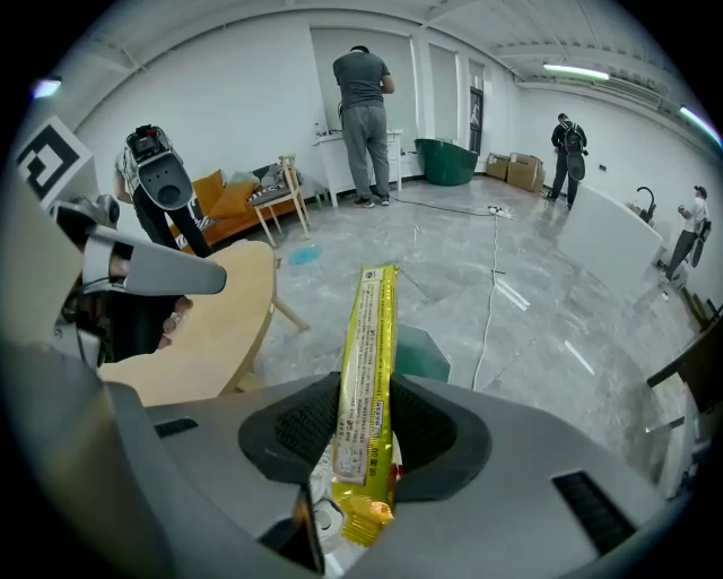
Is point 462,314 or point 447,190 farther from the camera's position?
point 447,190

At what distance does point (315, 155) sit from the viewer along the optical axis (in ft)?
5.772

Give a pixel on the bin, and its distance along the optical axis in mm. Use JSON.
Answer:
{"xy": [424, 353], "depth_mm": 389}

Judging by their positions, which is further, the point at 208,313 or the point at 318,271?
the point at 318,271

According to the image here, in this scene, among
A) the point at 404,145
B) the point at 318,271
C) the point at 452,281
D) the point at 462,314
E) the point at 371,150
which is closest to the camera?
the point at 462,314

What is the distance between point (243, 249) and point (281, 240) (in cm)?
119.7

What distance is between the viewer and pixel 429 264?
95.3 cm

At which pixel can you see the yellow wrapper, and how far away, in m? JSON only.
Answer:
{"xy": [369, 351], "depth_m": 0.108}

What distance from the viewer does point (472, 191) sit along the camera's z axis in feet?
6.438

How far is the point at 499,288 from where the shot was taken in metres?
0.757

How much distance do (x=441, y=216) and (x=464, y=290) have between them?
0.939 m

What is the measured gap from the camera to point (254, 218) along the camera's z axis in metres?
1.428

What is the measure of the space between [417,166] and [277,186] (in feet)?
7.267

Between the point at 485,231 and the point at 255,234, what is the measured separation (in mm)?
2252

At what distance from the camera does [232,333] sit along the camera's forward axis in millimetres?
202

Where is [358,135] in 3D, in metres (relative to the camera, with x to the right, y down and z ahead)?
(-0.066, -1.443, 1.231)

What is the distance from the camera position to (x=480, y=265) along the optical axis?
2.948 feet

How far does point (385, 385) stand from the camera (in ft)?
0.311

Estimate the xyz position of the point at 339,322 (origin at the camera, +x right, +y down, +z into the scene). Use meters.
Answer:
(-0.117, 0.134, 0.747)
